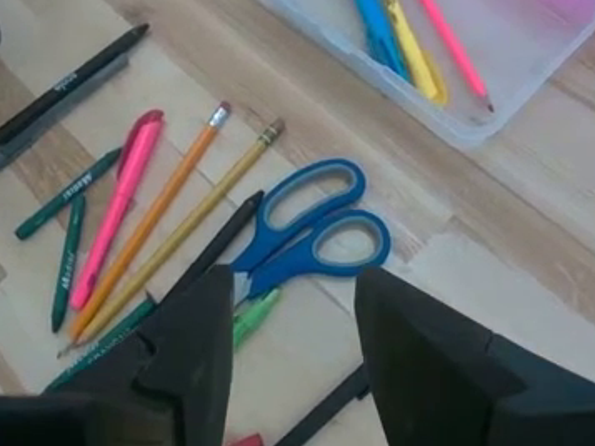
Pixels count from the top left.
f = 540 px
Input: If a banner gradually covered the image from the top down, which of the black pen at (64, 89) or the blue scissors would be hidden first?
Output: the black pen
Input: If the image's left-right axis were kept as is, which side of the black pen at (64, 89) would the blue scissors be on: right or left?
Output: right
Input: If a tool must reach the green pen at (27, 230) from the side not facing the blue scissors, is that left or right, from the camera's view?
Output: left
Input: Calling sorted(objects, key=lambda o: o.y) on pixel coordinates with y pointing down, which is first, the green pen at (27, 230) or the black pen at (64, 89)?
Output: the black pen
